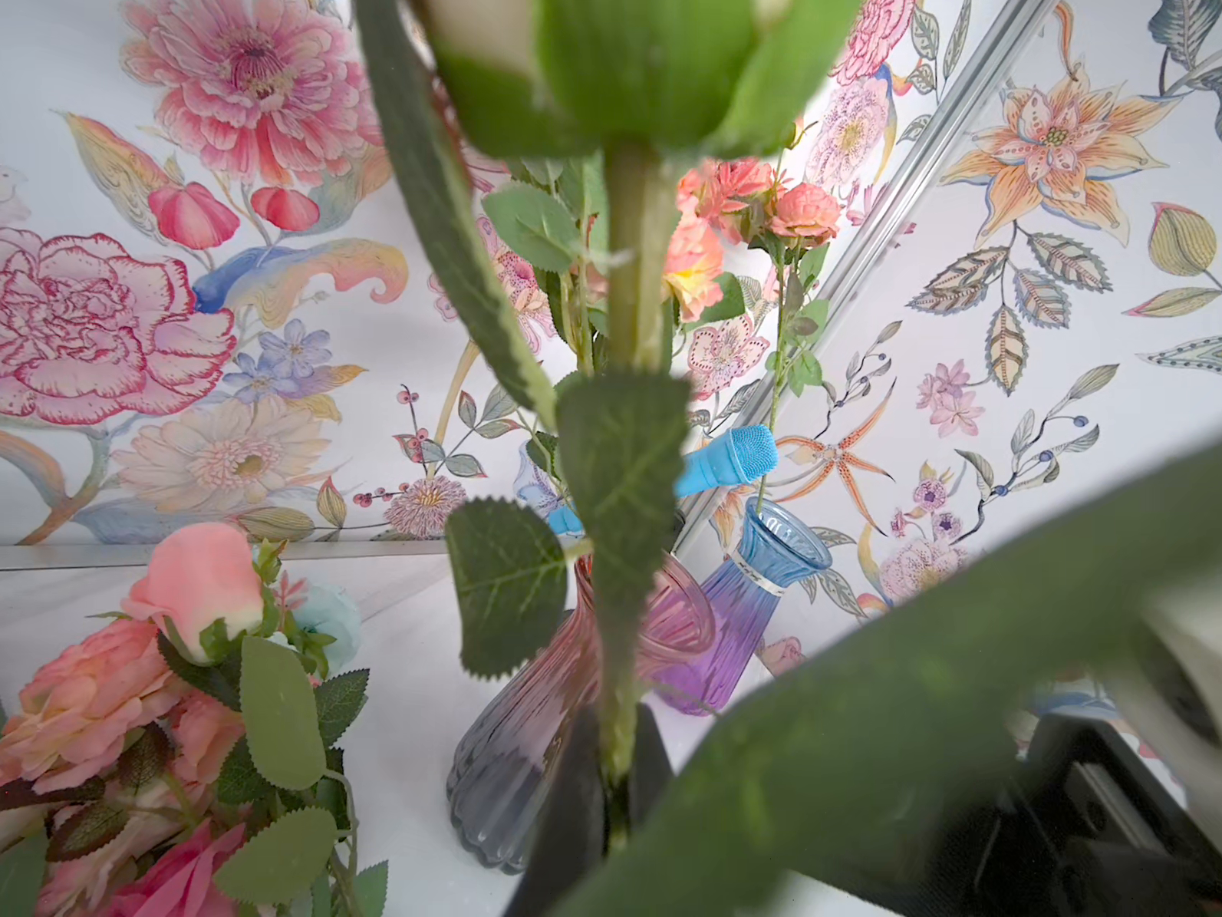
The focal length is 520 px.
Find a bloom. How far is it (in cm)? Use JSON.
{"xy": [64, 330], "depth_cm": 32.7}
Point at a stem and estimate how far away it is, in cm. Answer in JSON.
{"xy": [1220, 58], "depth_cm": 53.8}
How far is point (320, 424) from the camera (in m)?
0.455
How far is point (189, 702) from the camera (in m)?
0.247
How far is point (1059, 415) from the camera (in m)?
0.597
